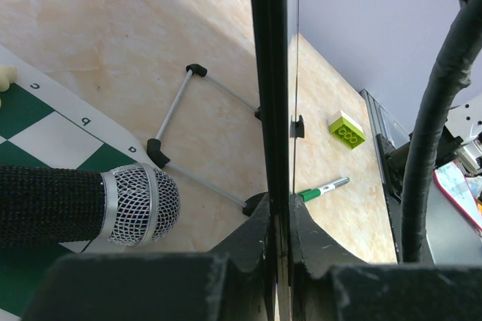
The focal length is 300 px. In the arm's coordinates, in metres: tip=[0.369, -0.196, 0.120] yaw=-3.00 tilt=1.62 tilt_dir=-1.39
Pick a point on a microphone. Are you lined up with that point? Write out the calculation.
Microphone: pixel (51, 205)
Spot straight below the gripper: (185, 274)
Offset right in the picture ~ -0.090 m
Offset up in the picture ~ -0.007 m, after correcting for the viewing angle (in raw pixels, the point is above the landing spot)
Picture right, in the arm's axes = (cos(yaw), sin(yaw)) = (cos(-3.00), sin(-3.00)) = (-0.990, -0.141)
Picture up, in the arm's axes = (-sin(yaw), cos(yaw)) = (0.141, -0.990)
Move = offset right * picture right + offset up * picture up = -0.090 * (-0.990, -0.141) + (-0.007) * (0.141, -0.990) = (0.088, 0.020) m
Target = tip + move = (0.369, -0.196) + (0.088, 0.020) = (0.457, -0.176) m
Length of the move = sqrt(0.088**2 + 0.020**2) = 0.090 m
Lined up (within 0.02 m)? 0.090 >= 0.02, so no
